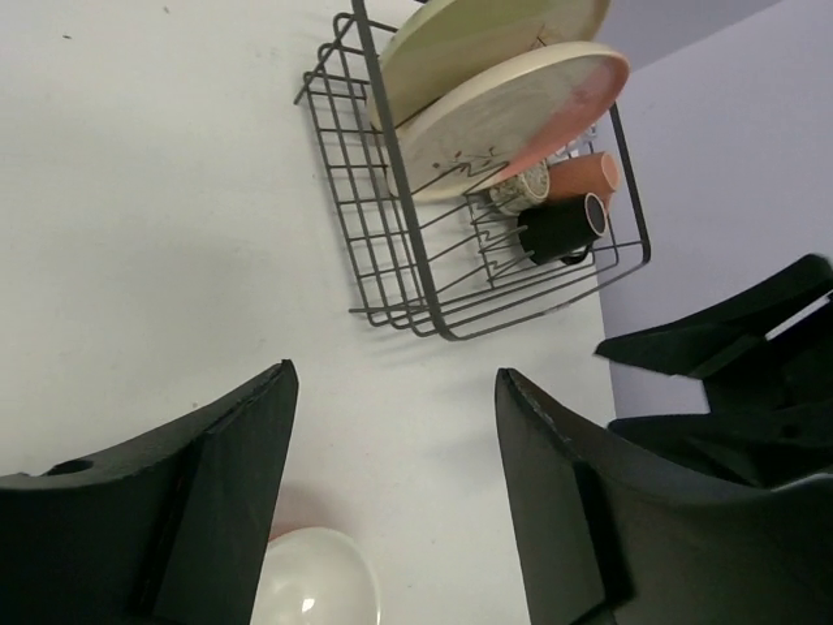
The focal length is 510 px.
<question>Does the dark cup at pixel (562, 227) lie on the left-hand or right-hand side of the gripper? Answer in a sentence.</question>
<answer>To line up with the dark cup at pixel (562, 227), the gripper must shift right.</answer>
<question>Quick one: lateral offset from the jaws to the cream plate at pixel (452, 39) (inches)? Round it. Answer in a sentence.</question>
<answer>In the left-right direction, the cream plate at pixel (452, 39) is displaced from the claw by 1 in right.</answer>
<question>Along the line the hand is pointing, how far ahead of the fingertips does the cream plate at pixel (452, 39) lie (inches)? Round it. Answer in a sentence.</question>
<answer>Along the gripper's pointing direction, the cream plate at pixel (452, 39) lies ahead of the fingertips by 12 in.</answer>
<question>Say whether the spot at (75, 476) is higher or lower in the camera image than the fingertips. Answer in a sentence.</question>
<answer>In the camera image, the spot at (75, 476) appears lower than the fingertips.</answer>
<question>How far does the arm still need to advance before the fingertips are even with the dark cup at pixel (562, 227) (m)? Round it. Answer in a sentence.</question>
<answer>Projected onto the approach axis, the distance from the fingertips to the dark cup at pixel (562, 227) comes to 0.34 m.</answer>
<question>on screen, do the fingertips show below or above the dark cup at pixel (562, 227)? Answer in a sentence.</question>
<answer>In the image, the fingertips are below the dark cup at pixel (562, 227).</answer>
